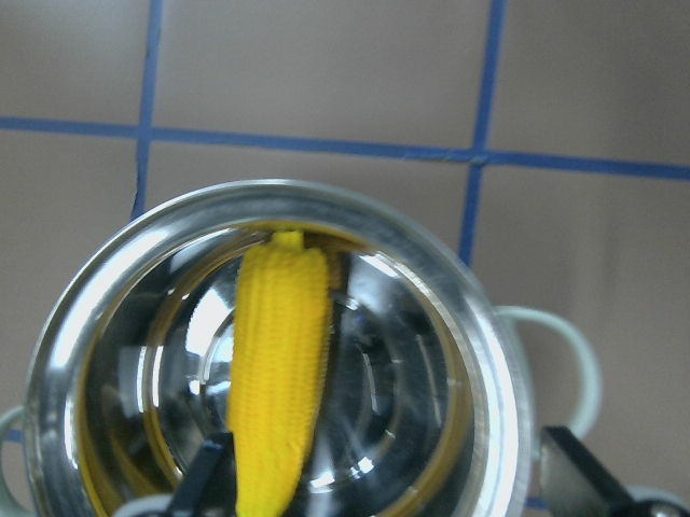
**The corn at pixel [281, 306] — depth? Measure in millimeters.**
271 millimeters

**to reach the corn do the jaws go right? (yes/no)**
no

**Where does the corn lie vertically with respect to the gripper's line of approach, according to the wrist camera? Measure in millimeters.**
up: 21 millimeters

